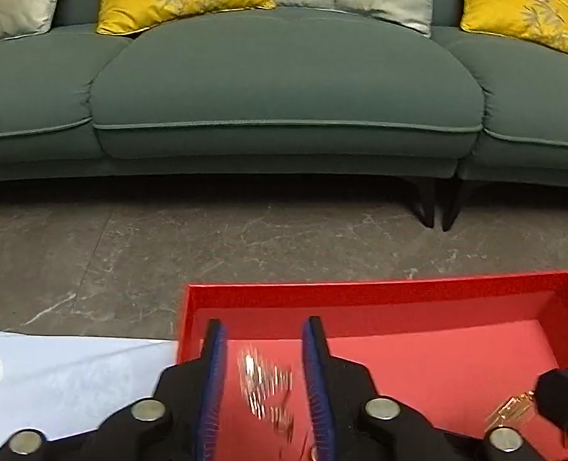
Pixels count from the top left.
<question>How much further away from here is pixel [144, 44] than pixel [217, 313]?
A: 94.0 centimetres
B: 26.7 centimetres
C: 50.1 centimetres</question>
<answer>C: 50.1 centimetres</answer>
<question>How much further away from here is pixel [545, 264] than pixel [418, 96]?
A: 11.8 centimetres
B: 48.2 centimetres
C: 18.9 centimetres
D: 30.2 centimetres</question>
<answer>C: 18.9 centimetres</answer>
<question>How far is pixel [217, 313] from pixel [401, 82]?
A: 57.5 centimetres
B: 277.8 centimetres
C: 26.1 centimetres
D: 126.4 centimetres</question>
<answer>A: 57.5 centimetres</answer>
<question>Say the depth of pixel [104, 53].
A: 113.3 centimetres
B: 70.2 centimetres
C: 43.4 centimetres</question>
<answer>B: 70.2 centimetres</answer>
<question>I need to know: is pixel [401, 82] over 47 centimetres from the camera?
A: Yes
B: No</question>
<answer>A: Yes</answer>
